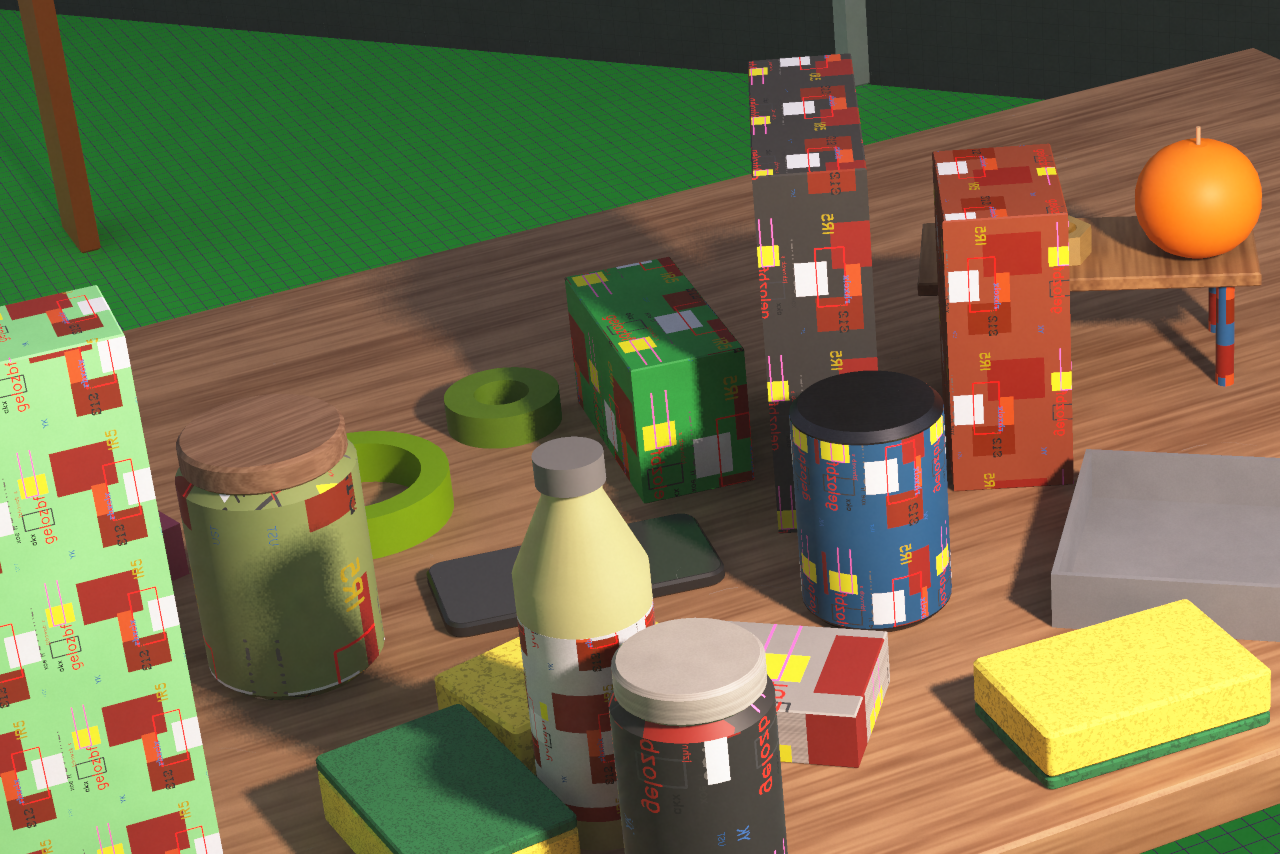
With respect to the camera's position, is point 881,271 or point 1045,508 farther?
point 881,271

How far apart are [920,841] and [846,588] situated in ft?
0.580

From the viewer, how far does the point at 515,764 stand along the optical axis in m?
1.211

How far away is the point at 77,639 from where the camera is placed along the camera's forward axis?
41.94 inches

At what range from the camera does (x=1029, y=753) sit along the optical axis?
1.226 meters

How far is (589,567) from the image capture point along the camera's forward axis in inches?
45.26

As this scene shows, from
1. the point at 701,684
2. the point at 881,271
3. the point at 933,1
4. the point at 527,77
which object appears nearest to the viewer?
the point at 701,684

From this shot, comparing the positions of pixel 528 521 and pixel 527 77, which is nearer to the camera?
pixel 528 521

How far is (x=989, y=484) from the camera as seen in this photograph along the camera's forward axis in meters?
1.465

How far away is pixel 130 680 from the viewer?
1.081 meters

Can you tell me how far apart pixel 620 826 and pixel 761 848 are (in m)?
0.090

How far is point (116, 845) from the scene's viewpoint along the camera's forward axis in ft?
3.634

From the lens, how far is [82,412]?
102.9 cm

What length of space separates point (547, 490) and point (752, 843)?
16.7 centimetres

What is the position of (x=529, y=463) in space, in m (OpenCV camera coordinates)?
(-0.061, 0.020, 1.541)

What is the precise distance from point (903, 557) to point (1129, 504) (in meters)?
0.168

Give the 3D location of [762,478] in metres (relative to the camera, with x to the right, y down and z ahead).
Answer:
(0.066, 0.028, 1.501)
